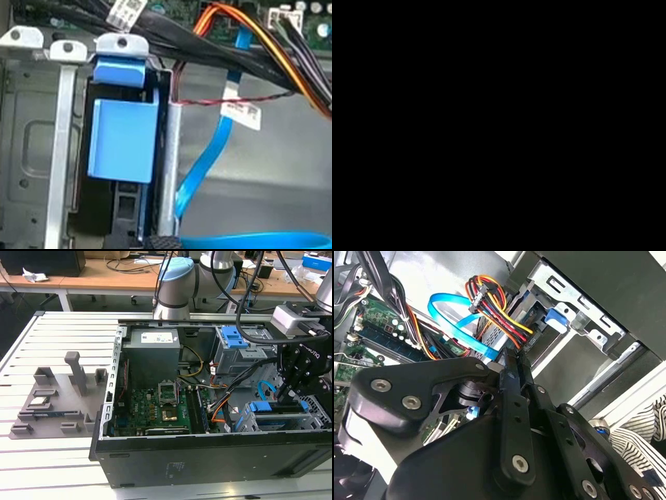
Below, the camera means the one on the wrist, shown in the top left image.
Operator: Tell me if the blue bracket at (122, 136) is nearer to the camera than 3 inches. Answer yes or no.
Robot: no
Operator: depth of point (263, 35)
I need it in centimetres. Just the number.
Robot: 26.0
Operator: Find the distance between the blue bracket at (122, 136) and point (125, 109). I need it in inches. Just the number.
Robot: 0.4
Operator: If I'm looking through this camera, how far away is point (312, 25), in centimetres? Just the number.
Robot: 30.6
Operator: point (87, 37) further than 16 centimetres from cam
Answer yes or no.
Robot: yes
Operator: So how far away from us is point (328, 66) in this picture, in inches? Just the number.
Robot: 12.5
